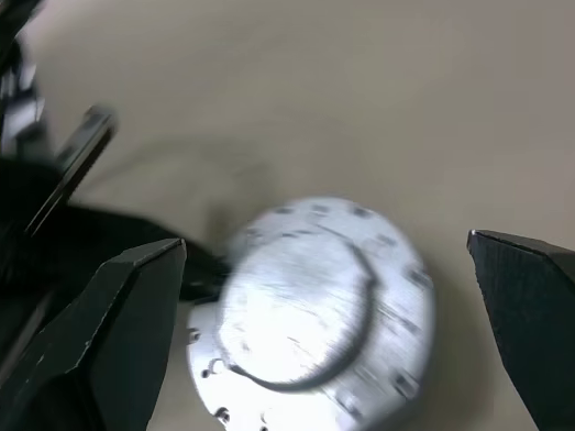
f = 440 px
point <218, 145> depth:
25.7cm
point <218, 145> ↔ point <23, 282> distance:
14.0cm
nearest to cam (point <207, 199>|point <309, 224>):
Point <309, 224>
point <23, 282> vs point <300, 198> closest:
Point <23, 282>
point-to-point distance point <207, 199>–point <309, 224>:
9.0cm
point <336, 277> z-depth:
15.1cm
